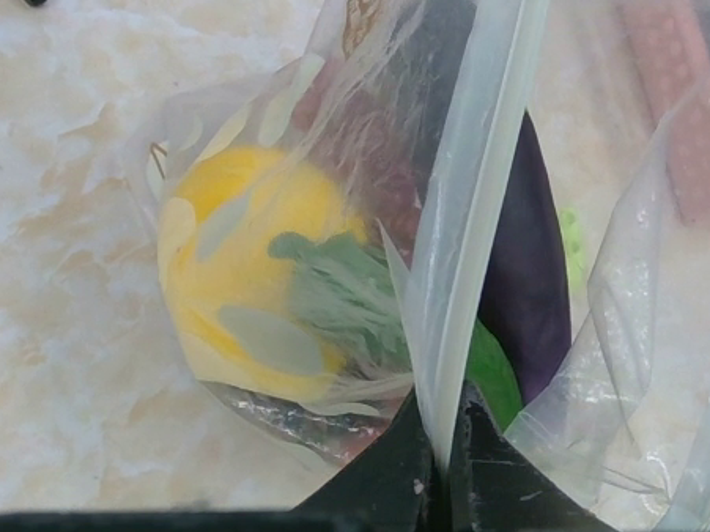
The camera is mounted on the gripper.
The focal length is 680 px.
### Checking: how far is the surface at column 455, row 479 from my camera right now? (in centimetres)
approx. 8.8 centimetres

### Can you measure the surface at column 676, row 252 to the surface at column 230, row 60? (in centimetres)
approx. 28.0 centimetres

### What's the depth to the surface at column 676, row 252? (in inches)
approx. 15.8 inches

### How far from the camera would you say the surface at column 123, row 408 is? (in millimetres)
approx. 302 millimetres

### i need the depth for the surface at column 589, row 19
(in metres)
approx. 0.432 metres

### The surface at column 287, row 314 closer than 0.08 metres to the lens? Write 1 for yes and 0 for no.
0

